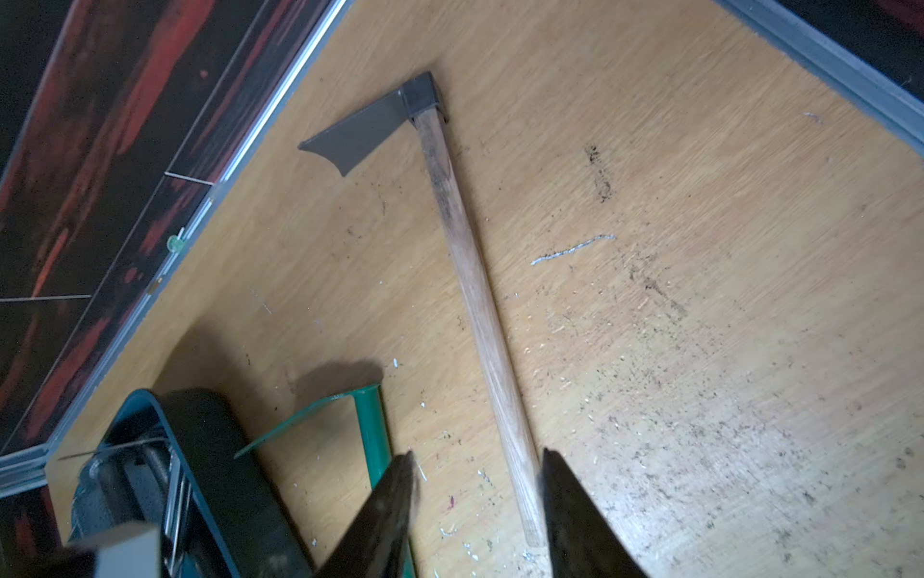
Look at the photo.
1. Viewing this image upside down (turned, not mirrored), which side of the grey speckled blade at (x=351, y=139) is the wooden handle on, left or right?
left
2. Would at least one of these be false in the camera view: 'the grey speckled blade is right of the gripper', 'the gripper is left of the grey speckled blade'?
yes
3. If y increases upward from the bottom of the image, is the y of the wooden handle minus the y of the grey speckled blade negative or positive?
negative
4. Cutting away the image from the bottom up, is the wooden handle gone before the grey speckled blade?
yes
